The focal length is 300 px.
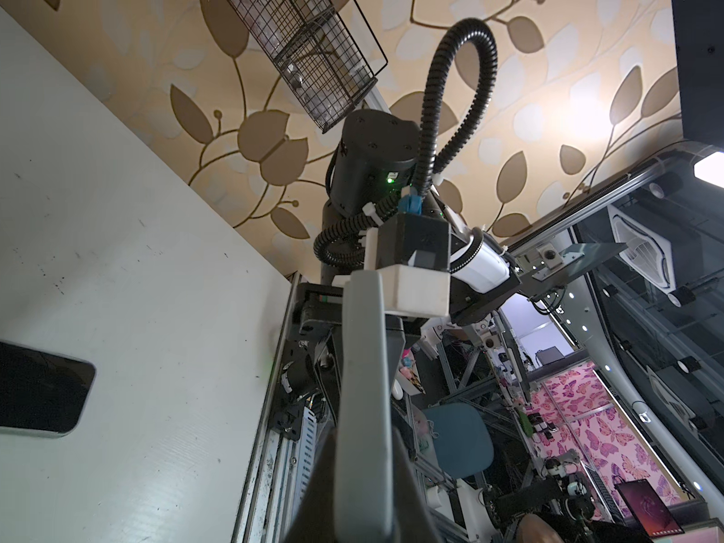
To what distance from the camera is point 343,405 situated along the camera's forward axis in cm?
7.6

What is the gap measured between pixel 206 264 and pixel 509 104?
677 millimetres

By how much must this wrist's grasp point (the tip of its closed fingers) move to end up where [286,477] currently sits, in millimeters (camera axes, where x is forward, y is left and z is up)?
(385, 120, -256)

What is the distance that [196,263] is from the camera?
1.796ft

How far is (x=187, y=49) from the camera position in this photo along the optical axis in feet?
1.862

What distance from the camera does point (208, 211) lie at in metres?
0.644

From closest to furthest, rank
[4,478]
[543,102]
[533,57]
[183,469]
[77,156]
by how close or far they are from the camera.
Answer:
[4,478] → [183,469] → [77,156] → [533,57] → [543,102]

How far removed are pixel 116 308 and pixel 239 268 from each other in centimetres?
25.3

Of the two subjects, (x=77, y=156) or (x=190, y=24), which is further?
(x=190, y=24)

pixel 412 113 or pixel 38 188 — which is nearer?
pixel 38 188

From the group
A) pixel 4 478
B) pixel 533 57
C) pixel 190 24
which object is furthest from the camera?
pixel 533 57

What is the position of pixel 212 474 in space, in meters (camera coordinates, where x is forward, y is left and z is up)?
(0.397, 0.197, -0.250)

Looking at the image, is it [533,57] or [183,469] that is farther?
[533,57]

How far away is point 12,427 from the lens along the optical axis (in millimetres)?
270

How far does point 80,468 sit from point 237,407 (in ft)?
0.640

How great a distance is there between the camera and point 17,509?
0.256 m

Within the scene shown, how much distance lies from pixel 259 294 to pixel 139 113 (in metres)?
0.423

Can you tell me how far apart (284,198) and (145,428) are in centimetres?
50.5

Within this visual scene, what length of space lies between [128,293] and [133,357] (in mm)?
88

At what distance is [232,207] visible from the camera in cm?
73.2

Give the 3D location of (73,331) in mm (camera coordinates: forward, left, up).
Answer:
(348, 333, -65)

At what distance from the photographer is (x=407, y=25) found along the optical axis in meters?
0.553

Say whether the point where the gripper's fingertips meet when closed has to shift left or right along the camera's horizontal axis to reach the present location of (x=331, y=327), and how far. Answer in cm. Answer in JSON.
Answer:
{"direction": "left", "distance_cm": 2.1}

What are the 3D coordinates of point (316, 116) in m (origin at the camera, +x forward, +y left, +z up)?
(0.499, 0.075, 0.239)

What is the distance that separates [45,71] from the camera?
0.480 metres

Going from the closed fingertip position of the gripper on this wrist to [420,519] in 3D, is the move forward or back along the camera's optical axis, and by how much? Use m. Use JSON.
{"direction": "back", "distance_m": 0.035}

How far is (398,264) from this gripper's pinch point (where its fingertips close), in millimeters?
73
